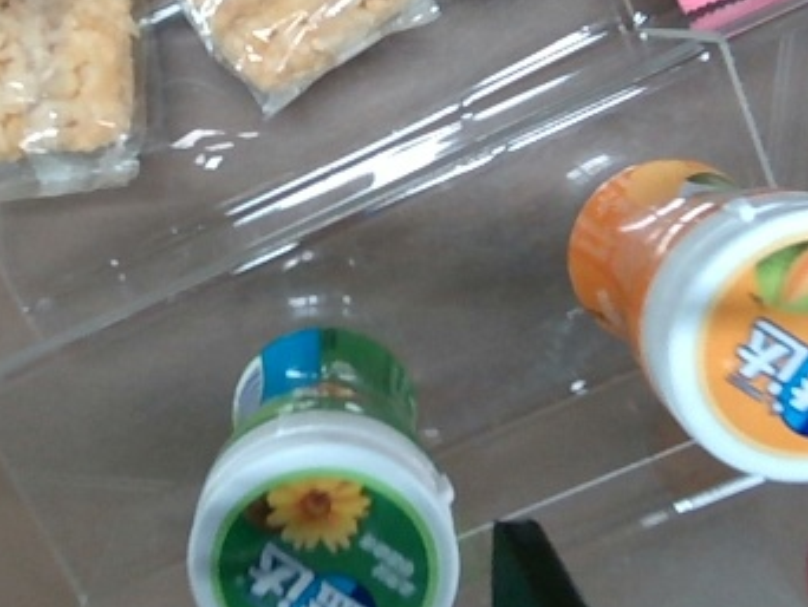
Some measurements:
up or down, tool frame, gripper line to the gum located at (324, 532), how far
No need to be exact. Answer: down by 0.01 metres
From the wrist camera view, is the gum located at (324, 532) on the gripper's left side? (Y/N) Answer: N
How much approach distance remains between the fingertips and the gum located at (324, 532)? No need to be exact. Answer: 0.02 metres
